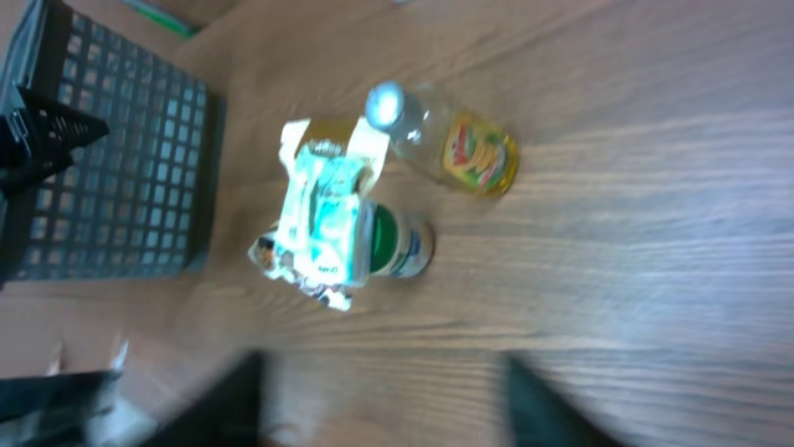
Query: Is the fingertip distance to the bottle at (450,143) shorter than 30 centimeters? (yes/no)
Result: yes
